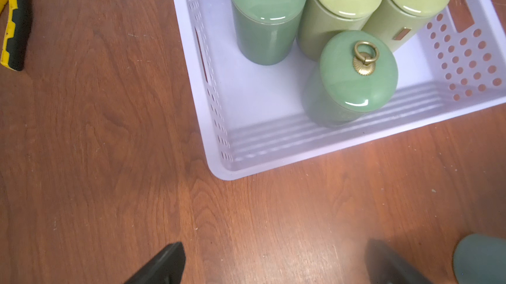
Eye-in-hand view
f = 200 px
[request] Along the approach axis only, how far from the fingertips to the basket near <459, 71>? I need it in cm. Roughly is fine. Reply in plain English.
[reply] Around 21 centimeters forward.
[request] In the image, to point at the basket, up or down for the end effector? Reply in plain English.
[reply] Up, toward the basket.
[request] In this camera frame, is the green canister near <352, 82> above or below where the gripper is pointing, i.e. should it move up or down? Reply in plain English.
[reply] Go up.
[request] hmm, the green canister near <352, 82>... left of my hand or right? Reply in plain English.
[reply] Hmm, right.
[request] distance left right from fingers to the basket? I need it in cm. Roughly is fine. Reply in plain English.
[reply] Approximately 24 centimeters right.
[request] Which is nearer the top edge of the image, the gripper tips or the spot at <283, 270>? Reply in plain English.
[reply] The gripper tips are nearer the top of the image than the spot at <283, 270>.
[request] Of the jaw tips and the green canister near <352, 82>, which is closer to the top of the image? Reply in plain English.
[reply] The green canister near <352, 82> is closer to the top edge than the jaw tips.
